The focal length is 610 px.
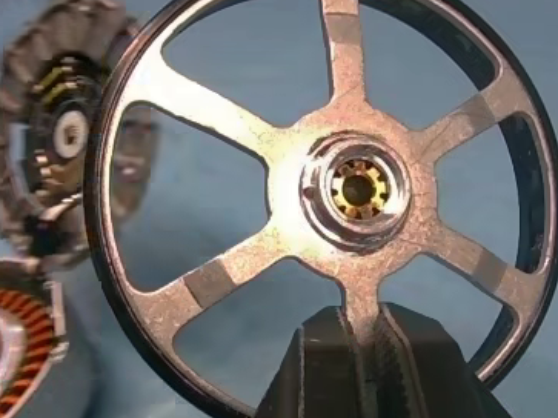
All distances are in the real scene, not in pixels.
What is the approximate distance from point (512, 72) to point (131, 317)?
0.079 meters

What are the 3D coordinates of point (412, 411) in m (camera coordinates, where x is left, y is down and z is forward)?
(-0.016, 0.024, 0.069)

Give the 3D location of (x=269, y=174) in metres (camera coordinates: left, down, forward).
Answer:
(0.001, -0.006, 0.102)

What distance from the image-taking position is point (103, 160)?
4.01 inches

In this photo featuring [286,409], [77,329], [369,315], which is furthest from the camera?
[77,329]

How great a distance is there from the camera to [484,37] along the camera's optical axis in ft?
0.367

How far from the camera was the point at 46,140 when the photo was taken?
22.0 cm

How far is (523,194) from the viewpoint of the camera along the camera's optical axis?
115 mm

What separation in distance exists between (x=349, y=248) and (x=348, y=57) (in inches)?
1.32

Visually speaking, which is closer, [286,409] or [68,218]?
[286,409]

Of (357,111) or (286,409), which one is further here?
(357,111)

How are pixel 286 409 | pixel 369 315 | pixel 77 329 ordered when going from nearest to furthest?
pixel 286 409 < pixel 369 315 < pixel 77 329

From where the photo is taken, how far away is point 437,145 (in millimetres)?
107

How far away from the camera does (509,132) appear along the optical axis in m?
0.114

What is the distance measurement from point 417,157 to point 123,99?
0.050m

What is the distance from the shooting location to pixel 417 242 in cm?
10.3

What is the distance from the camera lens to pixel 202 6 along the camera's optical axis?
0.103m

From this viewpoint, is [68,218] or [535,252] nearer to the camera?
[535,252]

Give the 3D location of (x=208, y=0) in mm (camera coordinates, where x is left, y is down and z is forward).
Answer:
(12, -34, 103)

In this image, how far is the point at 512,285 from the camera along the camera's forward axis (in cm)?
10.4

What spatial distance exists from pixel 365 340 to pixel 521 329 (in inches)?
1.13

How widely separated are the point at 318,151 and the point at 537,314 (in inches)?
1.87
